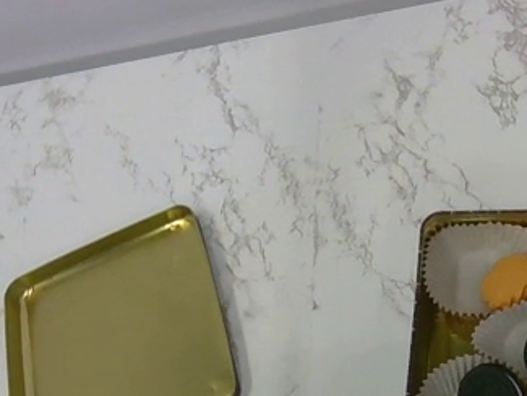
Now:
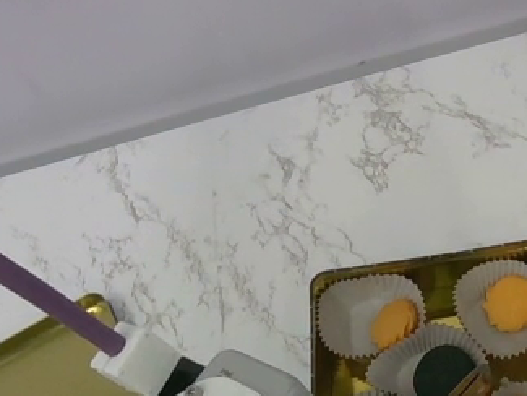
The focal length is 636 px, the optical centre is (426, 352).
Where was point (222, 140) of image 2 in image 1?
[335, 49]
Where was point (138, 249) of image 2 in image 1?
[233, 161]
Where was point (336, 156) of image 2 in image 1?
[460, 80]
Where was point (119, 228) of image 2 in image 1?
[214, 136]
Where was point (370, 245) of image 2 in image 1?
[488, 187]
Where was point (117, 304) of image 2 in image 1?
[205, 220]
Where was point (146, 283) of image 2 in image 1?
[238, 200]
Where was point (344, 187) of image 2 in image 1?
[466, 117]
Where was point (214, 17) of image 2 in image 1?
out of view
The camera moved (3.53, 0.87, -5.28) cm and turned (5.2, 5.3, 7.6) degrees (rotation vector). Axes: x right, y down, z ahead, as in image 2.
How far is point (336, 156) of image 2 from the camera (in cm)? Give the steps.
Same point in image 1: (460, 80)
Lens distortion: small
Without the rotation = (460, 80) rotated by (-5.2, -5.3, -7.6) degrees = (370, 147)
Parallax in x = 370 - 336 = 34 px
Pixels from centre = 370 - 426 = -56 px
Depth = (focal length × move right - pixels from centre × move ahead) / parallax = (636 × 3.53 - (-56) × (-5.28)) / 34 = (2245.08 - 295.68) / 34 = 1949.4 / 34 = 57.3 cm
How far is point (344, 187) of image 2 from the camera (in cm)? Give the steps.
Same point in image 1: (466, 117)
Lens distortion: small
Without the rotation = (466, 117) rotated by (-5.2, -5.3, -7.6) degrees = (380, 181)
Parallax in x = 380 - 344 = 36 px
Pixels from centre = 380 - 426 = -46 px
Depth = (focal length × move right - pixels from centre × move ahead) / parallax = (636 × 3.53 - (-46) × (-5.28)) / 36 = (2245.08 - 242.88) / 36 = 2002.2 / 36 = 55.6 cm
